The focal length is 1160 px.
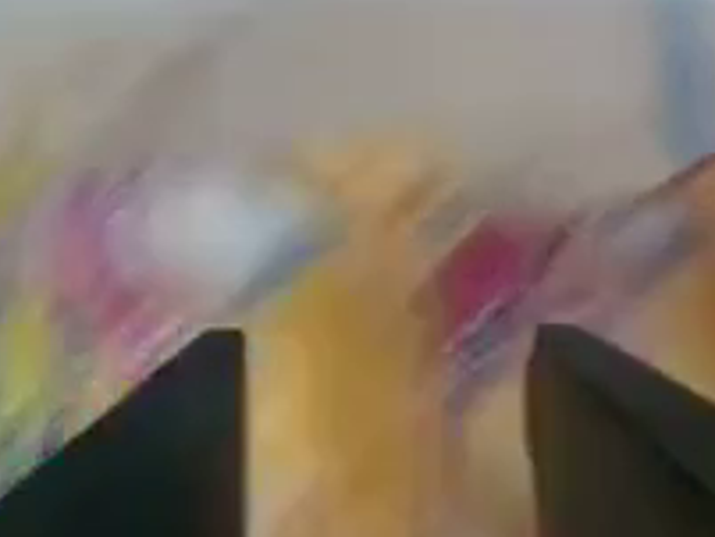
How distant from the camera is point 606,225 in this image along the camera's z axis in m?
0.230

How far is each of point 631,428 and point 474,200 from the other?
0.161 m

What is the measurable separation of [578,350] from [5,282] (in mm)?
160

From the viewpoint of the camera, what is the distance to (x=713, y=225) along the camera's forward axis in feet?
0.712

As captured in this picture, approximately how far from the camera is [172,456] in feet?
0.254

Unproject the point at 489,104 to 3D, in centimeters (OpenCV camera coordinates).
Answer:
(2.4, -3.0, 21.3)

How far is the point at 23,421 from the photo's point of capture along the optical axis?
21.7 cm

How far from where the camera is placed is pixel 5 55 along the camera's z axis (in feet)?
0.633

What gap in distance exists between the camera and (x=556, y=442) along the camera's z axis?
0.099 m

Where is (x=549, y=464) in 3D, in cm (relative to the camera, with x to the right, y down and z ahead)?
(1.6, 1.7, 10.2)

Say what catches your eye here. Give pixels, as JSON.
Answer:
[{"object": "top packets", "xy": [364, 296]}]

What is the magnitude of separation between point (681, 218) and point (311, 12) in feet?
0.275

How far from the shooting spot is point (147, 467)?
76 millimetres

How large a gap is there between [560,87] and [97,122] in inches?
3.45

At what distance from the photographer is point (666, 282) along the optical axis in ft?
0.712
